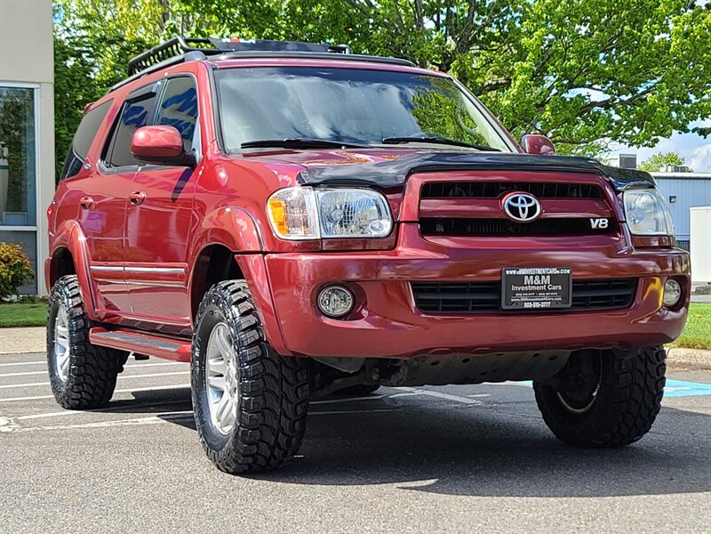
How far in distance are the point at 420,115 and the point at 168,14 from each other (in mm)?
38456

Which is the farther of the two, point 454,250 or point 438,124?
point 438,124

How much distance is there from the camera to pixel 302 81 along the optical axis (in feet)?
20.6

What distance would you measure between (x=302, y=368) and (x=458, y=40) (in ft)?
67.5

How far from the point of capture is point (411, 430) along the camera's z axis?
262 inches

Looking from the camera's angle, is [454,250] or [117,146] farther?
[117,146]

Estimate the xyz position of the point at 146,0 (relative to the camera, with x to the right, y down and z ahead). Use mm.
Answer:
(-7780, -9895, 41750)

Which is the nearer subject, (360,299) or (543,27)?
(360,299)

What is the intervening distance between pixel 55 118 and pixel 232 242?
19258 mm

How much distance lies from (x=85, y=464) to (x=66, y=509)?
99 centimetres

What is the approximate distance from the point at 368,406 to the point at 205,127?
267 centimetres

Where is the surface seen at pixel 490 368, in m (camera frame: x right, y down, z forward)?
(0.62, 0.47, 5.15)

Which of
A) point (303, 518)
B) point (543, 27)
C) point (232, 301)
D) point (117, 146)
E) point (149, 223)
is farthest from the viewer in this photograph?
point (543, 27)

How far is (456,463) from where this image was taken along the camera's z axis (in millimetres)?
5500

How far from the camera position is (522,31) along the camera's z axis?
2345 cm

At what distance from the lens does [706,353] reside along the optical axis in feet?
34.2

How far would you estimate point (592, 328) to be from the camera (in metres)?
4.99

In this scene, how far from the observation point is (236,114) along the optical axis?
236 inches

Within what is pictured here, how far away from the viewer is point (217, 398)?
5.39 metres

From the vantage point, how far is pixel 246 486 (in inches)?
195

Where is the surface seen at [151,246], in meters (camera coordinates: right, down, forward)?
(-1.14, -0.12, 6.27)

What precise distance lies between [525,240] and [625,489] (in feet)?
3.79

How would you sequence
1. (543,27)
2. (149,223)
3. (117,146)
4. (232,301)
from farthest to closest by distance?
1. (543,27)
2. (117,146)
3. (149,223)
4. (232,301)
